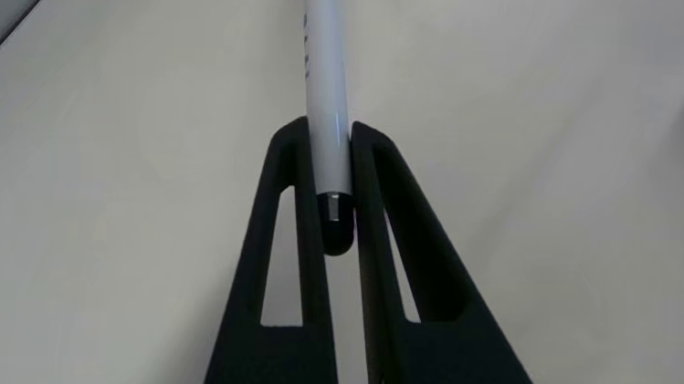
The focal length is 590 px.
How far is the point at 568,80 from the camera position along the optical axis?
20.3cm

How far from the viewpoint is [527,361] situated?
192mm

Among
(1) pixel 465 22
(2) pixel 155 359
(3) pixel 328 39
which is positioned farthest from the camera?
(1) pixel 465 22

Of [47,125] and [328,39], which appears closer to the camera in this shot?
[328,39]

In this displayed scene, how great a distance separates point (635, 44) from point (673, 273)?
0.252 ft

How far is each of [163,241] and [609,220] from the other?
0.144m

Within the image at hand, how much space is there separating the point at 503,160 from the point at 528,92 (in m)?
0.025

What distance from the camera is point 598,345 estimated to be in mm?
194

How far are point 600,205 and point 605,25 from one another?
0.204 feet

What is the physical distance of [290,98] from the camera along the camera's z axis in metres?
0.194

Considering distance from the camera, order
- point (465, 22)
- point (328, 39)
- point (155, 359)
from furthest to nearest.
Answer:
point (465, 22), point (155, 359), point (328, 39)

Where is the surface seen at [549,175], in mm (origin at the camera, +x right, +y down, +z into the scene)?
(67, -6, 199)

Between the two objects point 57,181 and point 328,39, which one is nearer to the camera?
point 328,39

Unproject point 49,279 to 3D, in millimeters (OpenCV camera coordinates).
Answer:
(-93, 28, 182)

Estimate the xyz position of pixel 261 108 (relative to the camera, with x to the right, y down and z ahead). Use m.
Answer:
(-0.027, -0.028, 0.193)

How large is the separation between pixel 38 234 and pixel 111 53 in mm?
65

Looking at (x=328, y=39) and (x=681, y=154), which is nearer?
(x=328, y=39)

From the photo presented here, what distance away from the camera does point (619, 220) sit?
0.653 ft

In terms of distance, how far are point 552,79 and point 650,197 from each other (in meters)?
0.049

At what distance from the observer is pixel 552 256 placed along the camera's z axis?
196 mm

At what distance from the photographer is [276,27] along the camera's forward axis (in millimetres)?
196

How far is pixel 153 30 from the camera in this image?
0.633ft

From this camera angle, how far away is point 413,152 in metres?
0.196
